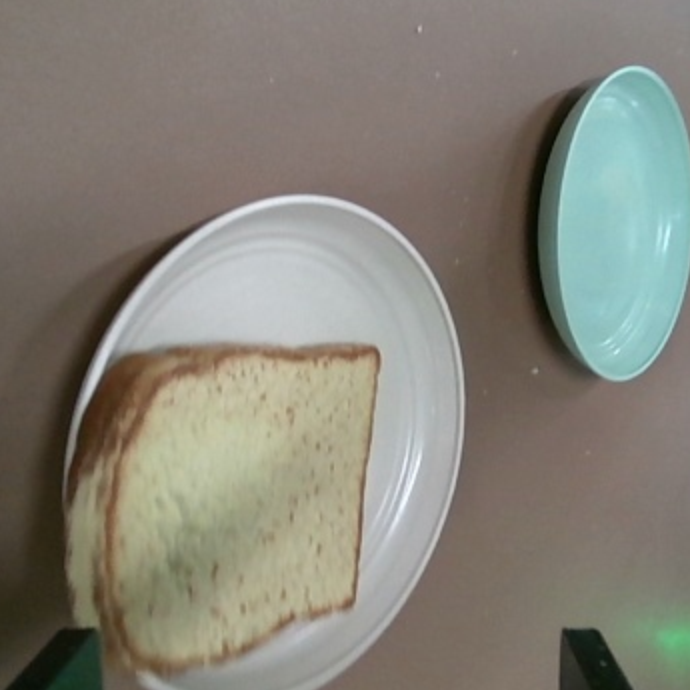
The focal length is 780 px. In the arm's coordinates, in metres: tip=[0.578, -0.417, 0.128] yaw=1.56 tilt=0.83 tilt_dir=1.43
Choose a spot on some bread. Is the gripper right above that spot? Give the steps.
Bread: pixel (219, 471)
Where the gripper would land: (103, 523)
Offset right in the picture ≈ 0.046 m
Offset up in the picture ≈ 0.002 m
Picture right, in the arm's axes = (cos(yaw), sin(yaw)) = (cos(1.56), sin(1.56)) = (0.011, 1.000)
Picture up, in the arm's axes = (-sin(yaw), cos(yaw)) = (-1.000, 0.011)
Move = offset right × picture right + offset up × picture up = 0.046 × (0.011, 1.000) + 0.002 × (-1.000, 0.011) = (-0.001, 0.046) m
New position = tip + move = (0.578, -0.417) + (-0.001, 0.046) = (0.577, -0.371) m
Distance to move = √((-0.001)² + 0.046²) = 0.046 m
Lined up (within 0.02 m)? 0.046 ≥ 0.02, so no
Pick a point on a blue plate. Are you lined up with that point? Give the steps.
Blue plate: pixel (619, 197)
Where the gripper would land: (103, 523)
Offset right in the picture ≈ 0.405 m
Offset up in the picture ≈ 0.093 m
Picture right, in the arm's axes = (cos(yaw), sin(yaw)) = (cos(1.56), sin(1.56)) = (0.011, 1.000)
Picture up, in the arm's axes = (-sin(yaw), cos(yaw)) = (-1.000, 0.011)
Move = offset right × picture right + offset up × picture up = 0.405 × (0.011, 1.000) + 0.093 × (-1.000, 0.011) = (-0.089, 0.406) m
New position = tip + move = (0.578, -0.417) + (-0.089, 0.406) = (0.489, -0.011) m
Distance to move = √((-0.089)² + 0.406²) = 0.416 m
Lined up (within 0.02 m)? 0.416 ≥ 0.02, so no
